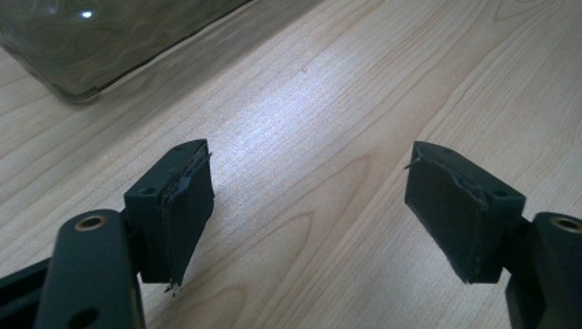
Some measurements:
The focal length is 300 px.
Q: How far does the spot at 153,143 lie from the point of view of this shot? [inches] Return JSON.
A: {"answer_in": 4.9}
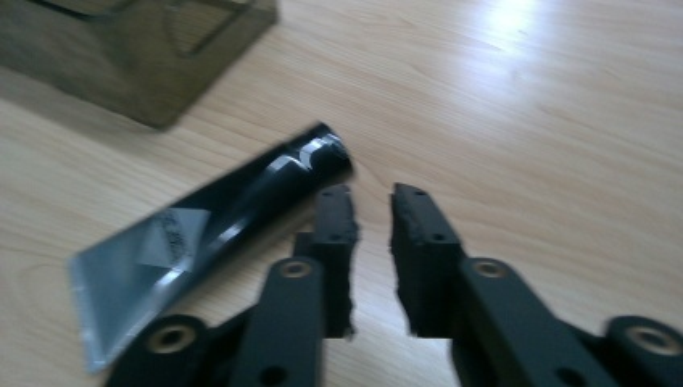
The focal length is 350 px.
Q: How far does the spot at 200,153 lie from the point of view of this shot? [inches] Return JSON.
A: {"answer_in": 8.4}
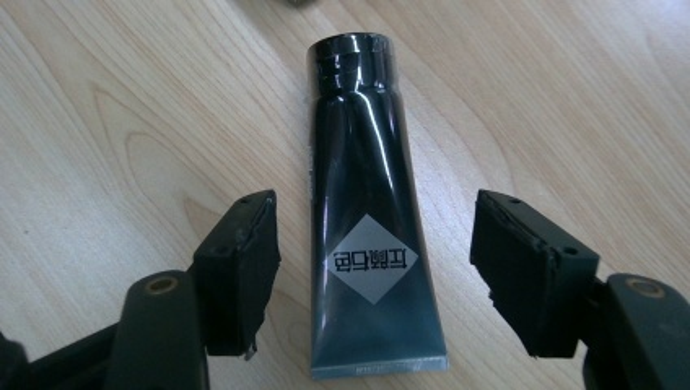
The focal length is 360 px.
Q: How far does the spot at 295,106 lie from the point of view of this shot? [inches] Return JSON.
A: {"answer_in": 6.8}
